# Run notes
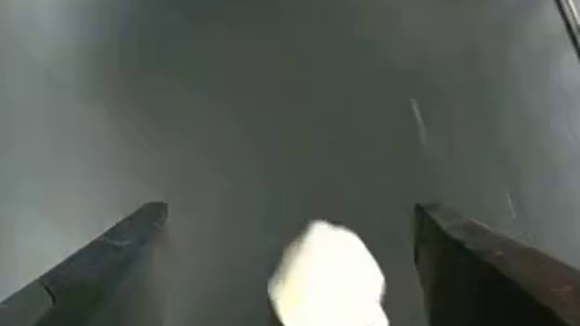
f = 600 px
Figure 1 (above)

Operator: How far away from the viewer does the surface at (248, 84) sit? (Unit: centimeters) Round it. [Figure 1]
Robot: 24 cm.
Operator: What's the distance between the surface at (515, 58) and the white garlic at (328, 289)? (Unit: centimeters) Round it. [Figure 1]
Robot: 15 cm.
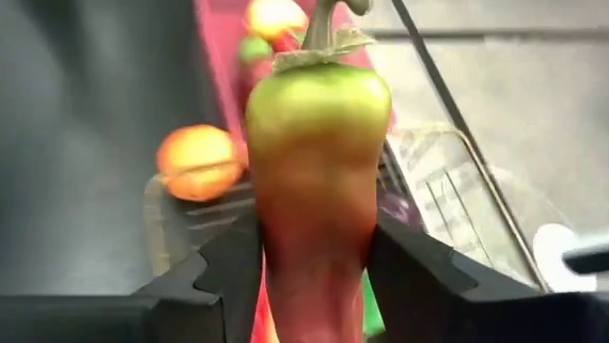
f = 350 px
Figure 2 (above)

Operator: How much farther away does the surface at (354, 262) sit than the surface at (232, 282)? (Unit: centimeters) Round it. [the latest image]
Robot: 3 cm.
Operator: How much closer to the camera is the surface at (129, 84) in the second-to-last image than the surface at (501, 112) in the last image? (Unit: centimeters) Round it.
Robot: 164 cm.
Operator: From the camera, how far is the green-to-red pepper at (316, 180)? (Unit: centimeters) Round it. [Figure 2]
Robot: 9 cm.
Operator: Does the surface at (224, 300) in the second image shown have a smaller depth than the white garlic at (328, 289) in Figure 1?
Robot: Yes.
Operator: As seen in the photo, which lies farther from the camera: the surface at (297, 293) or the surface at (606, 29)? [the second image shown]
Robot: The surface at (606, 29).
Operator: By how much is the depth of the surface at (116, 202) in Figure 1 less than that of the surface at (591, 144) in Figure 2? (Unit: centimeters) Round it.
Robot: 178 cm.
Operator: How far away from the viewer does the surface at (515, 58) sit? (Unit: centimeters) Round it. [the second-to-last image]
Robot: 27 cm.
